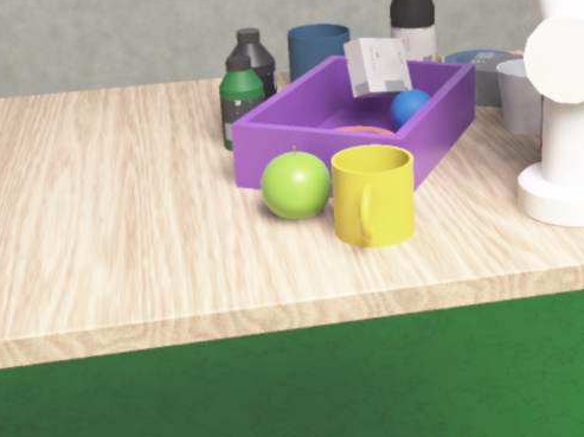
- Let me know the depth of the box at column 377, row 66.
- roughly 1.29 meters
- Estimate the camera's range to pixel column 270, row 94.
- roughly 1.35 meters
- the camera and the mug at column 373, row 195 less than 0.7 meters apart? Answer yes or no.
- no
- What distance separates pixel column 376, row 53 from the camera?
- roughly 1.29 meters
- How far is the mug at column 373, row 195 from pixel column 238, row 71?
- roughly 0.34 meters
- Between pixel column 400, row 194 and pixel column 411, row 358, which is at greater depth?
- pixel column 411, row 358
- Where along the depth axis is pixel column 453, row 56, counting from the camera?
- roughly 1.57 meters
- dist pixel column 270, row 94 to the box at column 377, row 66?
- roughly 0.15 meters
